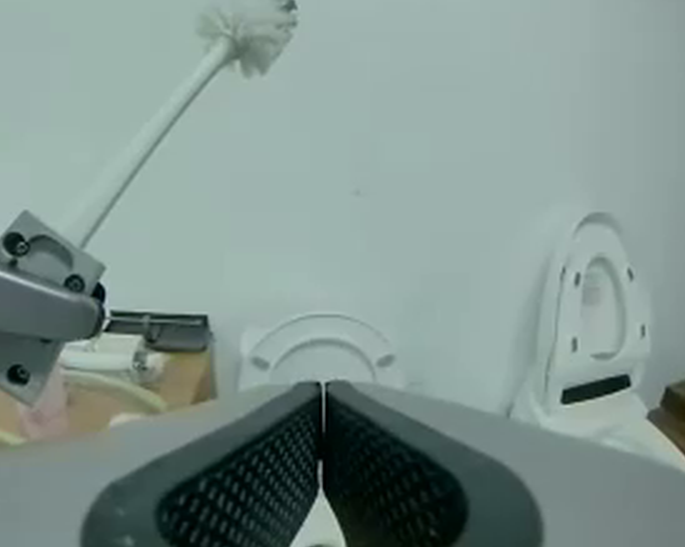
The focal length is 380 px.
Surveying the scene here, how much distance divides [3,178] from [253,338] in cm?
81.8

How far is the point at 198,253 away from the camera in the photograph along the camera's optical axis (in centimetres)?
94.7

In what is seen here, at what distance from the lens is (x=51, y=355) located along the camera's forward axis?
17.9 centimetres

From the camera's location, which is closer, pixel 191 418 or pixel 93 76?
pixel 191 418

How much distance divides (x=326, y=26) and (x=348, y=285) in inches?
27.11

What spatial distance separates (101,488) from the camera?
59 millimetres

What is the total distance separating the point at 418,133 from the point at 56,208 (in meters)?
0.994

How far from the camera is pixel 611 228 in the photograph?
1044 millimetres

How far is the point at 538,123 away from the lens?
0.969m

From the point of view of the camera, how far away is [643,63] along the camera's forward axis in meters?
0.955

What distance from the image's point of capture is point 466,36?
0.862 m

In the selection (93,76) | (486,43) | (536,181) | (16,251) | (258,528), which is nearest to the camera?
(258,528)

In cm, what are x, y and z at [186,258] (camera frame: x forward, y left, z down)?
(94.5, 41.0, -3.2)

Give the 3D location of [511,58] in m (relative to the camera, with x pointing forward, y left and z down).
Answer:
(0.897, -0.483, -0.579)

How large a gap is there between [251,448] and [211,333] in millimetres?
1004

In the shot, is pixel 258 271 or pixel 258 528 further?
pixel 258 271

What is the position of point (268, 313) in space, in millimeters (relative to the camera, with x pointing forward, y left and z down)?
(1030, 200, 112)

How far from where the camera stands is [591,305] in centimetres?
102.3

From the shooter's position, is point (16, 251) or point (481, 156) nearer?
point (16, 251)

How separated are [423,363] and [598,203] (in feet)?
2.474

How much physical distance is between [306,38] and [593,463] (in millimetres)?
976

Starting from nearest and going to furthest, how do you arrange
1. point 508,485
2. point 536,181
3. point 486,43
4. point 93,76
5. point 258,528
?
1. point 508,485
2. point 258,528
3. point 93,76
4. point 486,43
5. point 536,181

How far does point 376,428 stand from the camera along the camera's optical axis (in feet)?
0.290
